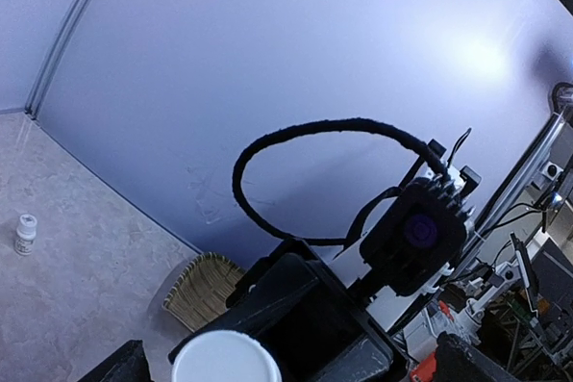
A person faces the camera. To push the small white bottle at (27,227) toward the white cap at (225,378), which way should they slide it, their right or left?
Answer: Left
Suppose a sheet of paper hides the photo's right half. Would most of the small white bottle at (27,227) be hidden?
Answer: No
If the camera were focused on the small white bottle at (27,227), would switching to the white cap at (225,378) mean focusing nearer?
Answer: Yes
